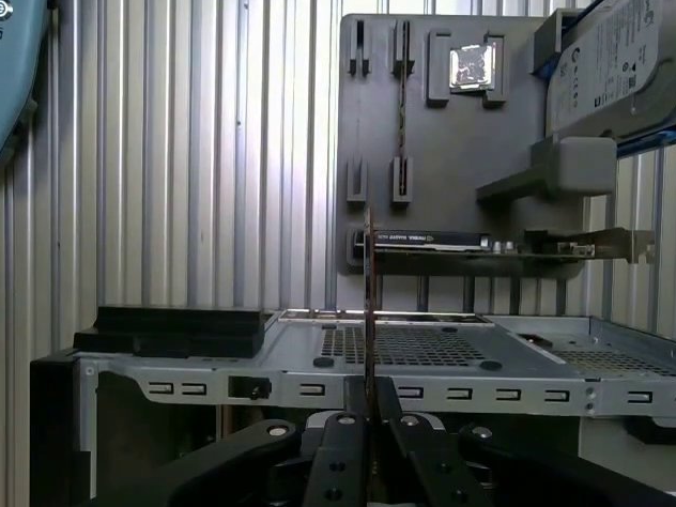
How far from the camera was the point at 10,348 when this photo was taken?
14.18 inches

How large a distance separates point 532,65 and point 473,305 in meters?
0.203

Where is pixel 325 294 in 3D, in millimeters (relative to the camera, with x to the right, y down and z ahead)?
(-10, 35, 356)

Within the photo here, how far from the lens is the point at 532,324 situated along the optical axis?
352 millimetres

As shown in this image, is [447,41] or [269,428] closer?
[269,428]

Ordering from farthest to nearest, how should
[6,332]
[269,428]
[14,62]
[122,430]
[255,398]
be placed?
1. [6,332]
2. [14,62]
3. [122,430]
4. [255,398]
5. [269,428]

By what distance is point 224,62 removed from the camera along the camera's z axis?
0.355 meters

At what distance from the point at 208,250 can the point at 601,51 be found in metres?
0.320

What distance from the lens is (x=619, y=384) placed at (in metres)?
0.188

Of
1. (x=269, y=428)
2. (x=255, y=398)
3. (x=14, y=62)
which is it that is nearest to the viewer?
(x=269, y=428)

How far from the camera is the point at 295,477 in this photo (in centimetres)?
10.5

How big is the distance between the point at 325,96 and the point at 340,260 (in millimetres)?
137

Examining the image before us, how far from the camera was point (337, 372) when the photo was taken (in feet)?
0.629

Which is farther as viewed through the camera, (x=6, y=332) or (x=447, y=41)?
(x=6, y=332)

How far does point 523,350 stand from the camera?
236 mm

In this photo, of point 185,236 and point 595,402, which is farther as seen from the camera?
point 185,236

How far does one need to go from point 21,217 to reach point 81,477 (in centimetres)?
25.9

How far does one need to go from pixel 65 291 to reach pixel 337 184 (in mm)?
250

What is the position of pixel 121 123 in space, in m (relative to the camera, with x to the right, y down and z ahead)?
(-0.183, -0.110, 0.356)

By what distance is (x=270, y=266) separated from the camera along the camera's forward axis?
356mm

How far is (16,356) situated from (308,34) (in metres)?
0.372

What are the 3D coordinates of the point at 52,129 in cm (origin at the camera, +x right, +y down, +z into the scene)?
(-24.2, -10.5, 35.7)

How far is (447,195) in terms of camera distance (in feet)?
1.140
